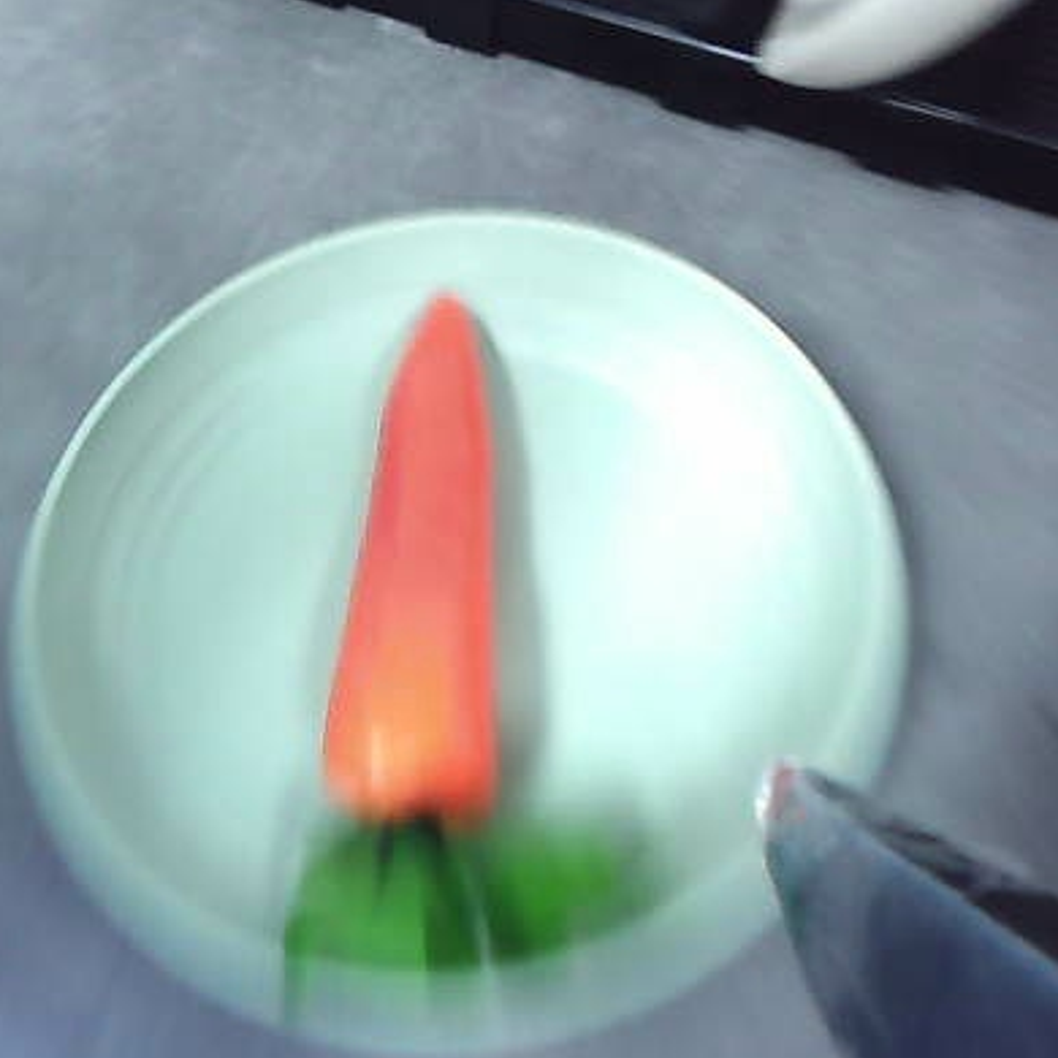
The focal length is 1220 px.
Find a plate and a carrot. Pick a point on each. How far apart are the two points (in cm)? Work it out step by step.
Plate: pixel (682, 533), depth: about 29.1 cm
Carrot: pixel (424, 562), depth: about 26.7 cm
Gap in the image plane: about 6.3 cm
Depth gap = 29.1 - 26.7 = 2.4 cm
Distance = sqrt(gap in the image plane^2 + depth gap^2) = sqrt(6.3^2 + 2.4^2) = 6.7 cm
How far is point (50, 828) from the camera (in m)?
0.297
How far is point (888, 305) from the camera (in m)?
0.306
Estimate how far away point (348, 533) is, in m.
0.310
